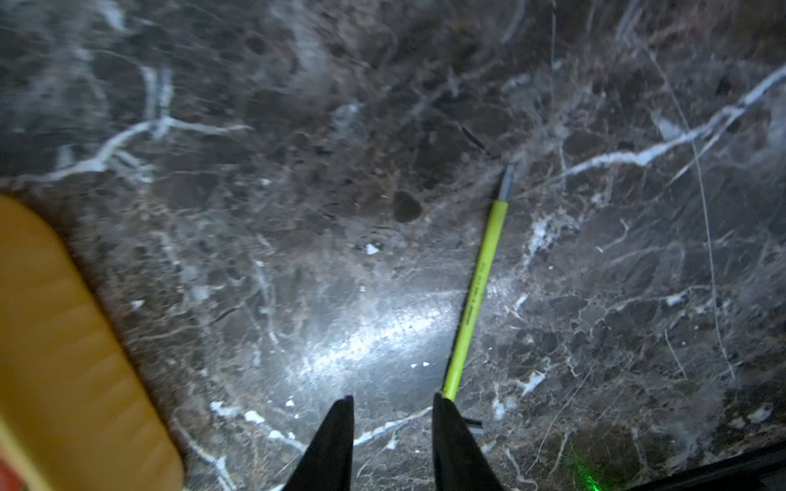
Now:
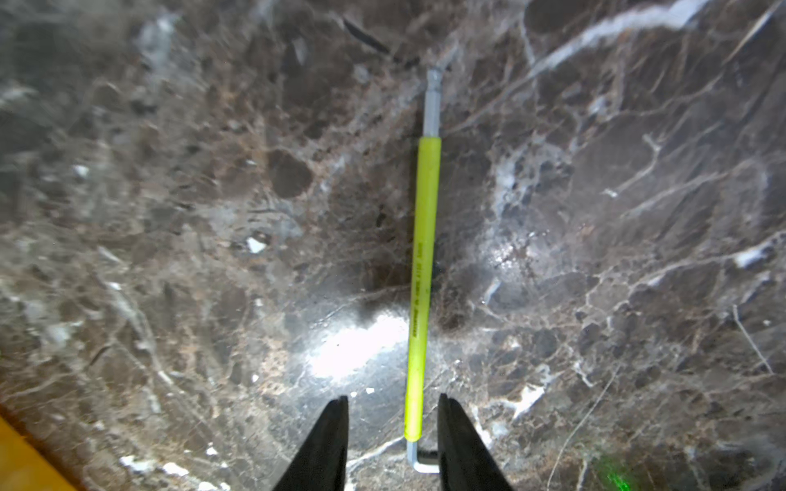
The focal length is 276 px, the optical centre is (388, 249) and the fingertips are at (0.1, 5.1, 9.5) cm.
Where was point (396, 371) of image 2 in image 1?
[448, 351]
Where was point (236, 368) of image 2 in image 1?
[331, 336]
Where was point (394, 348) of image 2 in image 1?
[449, 333]
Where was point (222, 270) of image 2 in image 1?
[343, 263]
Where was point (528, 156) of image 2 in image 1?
[555, 220]
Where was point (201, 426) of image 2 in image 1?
[288, 381]
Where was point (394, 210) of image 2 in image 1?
[468, 240]
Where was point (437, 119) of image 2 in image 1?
[506, 191]
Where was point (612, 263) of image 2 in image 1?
[596, 293]
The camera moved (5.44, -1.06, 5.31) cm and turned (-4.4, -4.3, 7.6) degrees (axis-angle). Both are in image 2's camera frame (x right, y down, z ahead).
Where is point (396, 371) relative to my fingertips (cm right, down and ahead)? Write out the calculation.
Same point in image 1: (448, 351)
Lens distortion: small
With the camera's turn undone = (448, 351) rotated by (4.4, 4.3, -7.6) degrees = (480, 319)
Disparity in x = 480 - 396 = 84 px
Pixels from centre = 480 - 388 = 92 px
Depth = (focal length × move right - pixels from centre × move ahead) / disparity = (276 × 5.44 - 92 × 5.31) / 84 = (1501.44 - 488.52) / 84 = 1012.92 / 84 = 12.1 cm
Right of the camera ≈ 0.3 cm
Down from the camera ≈ 4.9 cm
Offset = (right, down, depth) - fingertips = (0.3, 4.9, 12.1) - (0.1, 5.1, 9.5) = (0.2, -0.2, 2.6) cm
Would closing now pinch that exact spot? no
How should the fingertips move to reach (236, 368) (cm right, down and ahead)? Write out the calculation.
Same point in image 1: (331, 336)
Lens distortion: small
With the camera's turn undone = (331, 336) rotated by (4.4, 4.3, -7.6) degrees = (363, 318)
Disparity in x = 363 - 236 = 127 px
Pixels from centre = 363 - 388 = -25 px
Depth = (focal length × move right - pixels from centre × move ahead) / disparity = (276 × 5.44 - (-25) × 5.31) / 127 = (1501.44 - (-132.75)) / 127 = 1634.19 / 127 = 12.9 cm
Right of the camera ≈ -7.2 cm
Down from the camera ≈ 5.1 cm
Offset = (right, down, depth) - fingertips = (-7.2, 5.1, 12.9) - (0.1, 5.1, 9.5) = (-7.3, 0.0, 3.4) cm
Would closing now pinch that exact spot? no
